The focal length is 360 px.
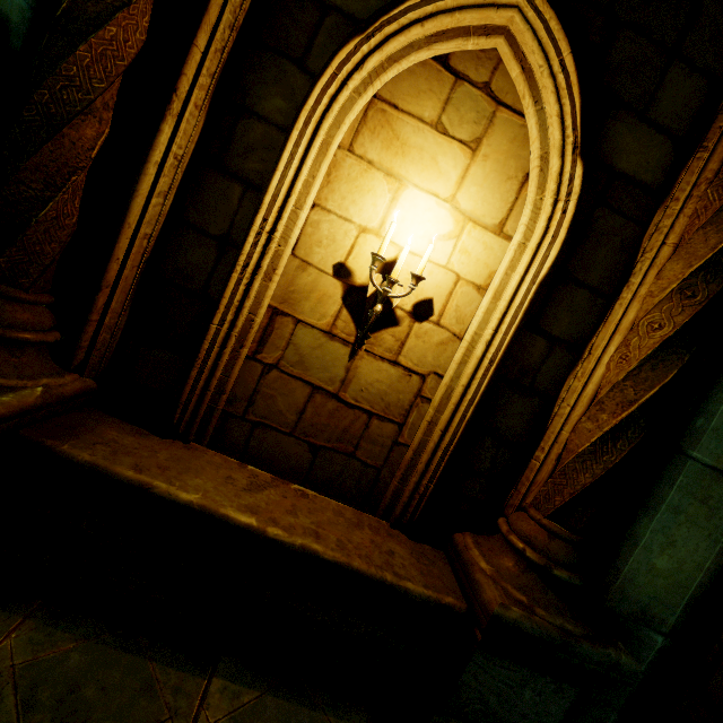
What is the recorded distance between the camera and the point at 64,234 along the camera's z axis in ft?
7.72

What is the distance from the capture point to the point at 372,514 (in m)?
3.19

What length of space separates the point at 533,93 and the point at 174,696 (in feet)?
15.1

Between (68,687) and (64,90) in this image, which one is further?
(64,90)

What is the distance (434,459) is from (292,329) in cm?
157

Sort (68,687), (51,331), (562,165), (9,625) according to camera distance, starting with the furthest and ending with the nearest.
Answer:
1. (562,165)
2. (51,331)
3. (9,625)
4. (68,687)

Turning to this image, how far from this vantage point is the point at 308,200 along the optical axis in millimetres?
2736

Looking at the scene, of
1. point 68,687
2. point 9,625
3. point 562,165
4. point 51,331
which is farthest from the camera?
point 562,165

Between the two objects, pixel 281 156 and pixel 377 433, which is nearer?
pixel 281 156

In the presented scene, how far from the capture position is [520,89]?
276 centimetres

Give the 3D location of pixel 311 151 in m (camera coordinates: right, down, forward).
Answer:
(-0.36, -1.49, 2.56)

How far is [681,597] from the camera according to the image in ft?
8.38

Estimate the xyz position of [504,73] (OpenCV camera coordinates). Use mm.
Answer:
(1094, -2201, 2768)

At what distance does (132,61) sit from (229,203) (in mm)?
969

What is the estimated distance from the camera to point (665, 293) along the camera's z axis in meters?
2.52

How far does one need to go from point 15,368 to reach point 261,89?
7.97ft

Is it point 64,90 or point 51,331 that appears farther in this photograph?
point 51,331

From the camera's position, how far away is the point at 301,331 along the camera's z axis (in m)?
2.95

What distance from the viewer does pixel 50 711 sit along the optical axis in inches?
69.7

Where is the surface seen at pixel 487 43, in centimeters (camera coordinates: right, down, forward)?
(93, -236, 268)

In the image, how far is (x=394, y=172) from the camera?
2.82 metres

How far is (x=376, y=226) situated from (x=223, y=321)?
1396 millimetres

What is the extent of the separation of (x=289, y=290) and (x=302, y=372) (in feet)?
2.19
